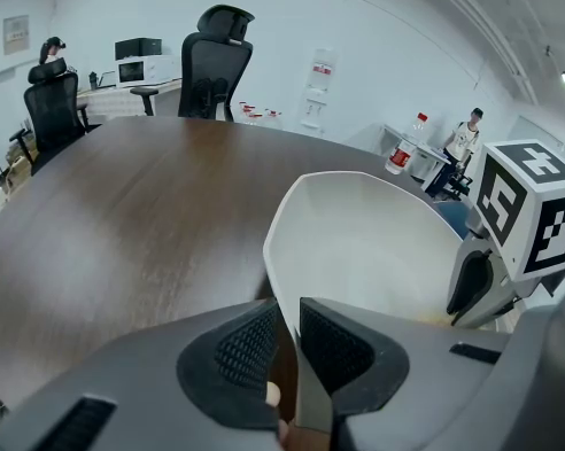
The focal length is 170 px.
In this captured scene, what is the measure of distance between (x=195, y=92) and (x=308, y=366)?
114.6 centimetres

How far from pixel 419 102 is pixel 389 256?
311.1cm

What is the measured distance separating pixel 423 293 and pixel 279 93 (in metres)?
2.401

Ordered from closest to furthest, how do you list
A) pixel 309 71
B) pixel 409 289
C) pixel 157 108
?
pixel 409 289
pixel 157 108
pixel 309 71

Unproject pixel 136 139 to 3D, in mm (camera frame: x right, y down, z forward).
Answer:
(-399, -229, 359)

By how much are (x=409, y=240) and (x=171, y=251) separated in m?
0.337

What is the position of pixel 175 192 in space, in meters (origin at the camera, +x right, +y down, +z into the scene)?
(-0.184, -0.056, 0.268)

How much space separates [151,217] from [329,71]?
2426mm

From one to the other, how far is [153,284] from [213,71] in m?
1.094

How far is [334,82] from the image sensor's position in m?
1.712

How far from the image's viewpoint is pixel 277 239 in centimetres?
13.7

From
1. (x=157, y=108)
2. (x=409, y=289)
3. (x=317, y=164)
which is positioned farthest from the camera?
(x=157, y=108)

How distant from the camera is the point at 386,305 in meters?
0.184

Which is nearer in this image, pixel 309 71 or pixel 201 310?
pixel 201 310

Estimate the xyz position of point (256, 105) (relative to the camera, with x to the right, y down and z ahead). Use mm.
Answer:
(-335, -1526, 1914)

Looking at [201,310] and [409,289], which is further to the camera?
[409,289]

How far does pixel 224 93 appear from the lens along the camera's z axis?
0.896 meters

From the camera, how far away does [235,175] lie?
0.336 m

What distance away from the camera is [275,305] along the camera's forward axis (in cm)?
10.1

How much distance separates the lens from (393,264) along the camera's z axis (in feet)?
0.744

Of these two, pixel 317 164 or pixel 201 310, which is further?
pixel 317 164

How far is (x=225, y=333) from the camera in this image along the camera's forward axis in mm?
64

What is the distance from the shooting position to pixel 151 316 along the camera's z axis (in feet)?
0.479
